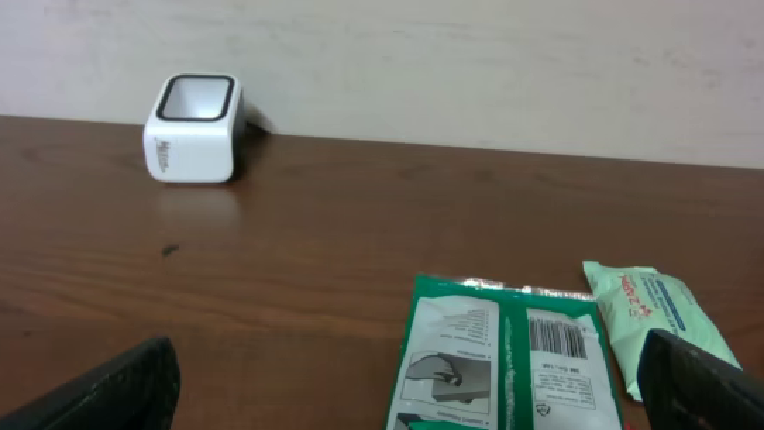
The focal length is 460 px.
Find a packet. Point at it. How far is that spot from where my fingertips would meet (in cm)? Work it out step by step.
Where the fingertips would meet: at (399, 374), depth: about 9.5 cm
Packet: at (503, 394), depth: about 26.8 cm
Forward = object depth - fingertip depth = 26.8 - 9.5 = 17.3 cm
Right of the fingertips: about 6.1 cm
Down from the fingertips: about 7.5 cm
Distance = sqrt(forward^2 + right^2 + down^2) = sqrt(17.3^2 + 6.1^2 + 7.5^2) = 19.8 cm
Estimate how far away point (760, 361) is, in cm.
32.6
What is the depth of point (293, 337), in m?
0.32
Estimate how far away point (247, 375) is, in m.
0.29
